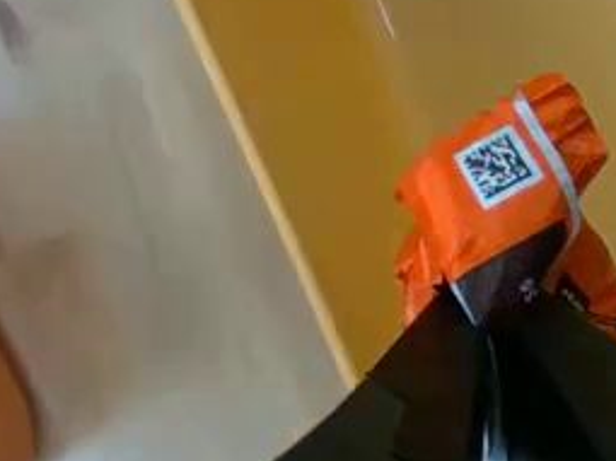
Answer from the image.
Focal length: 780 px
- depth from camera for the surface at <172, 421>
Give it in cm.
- It's about 27.2 cm away.
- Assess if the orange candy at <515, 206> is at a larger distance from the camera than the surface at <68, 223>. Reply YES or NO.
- NO
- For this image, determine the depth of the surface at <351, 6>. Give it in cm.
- It's about 20.9 cm away.
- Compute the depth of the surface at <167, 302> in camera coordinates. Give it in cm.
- It's roughly 26.1 cm from the lens.
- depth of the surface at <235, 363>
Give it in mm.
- I'd estimate 259 mm.
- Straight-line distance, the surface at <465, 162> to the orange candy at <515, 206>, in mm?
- 8 mm
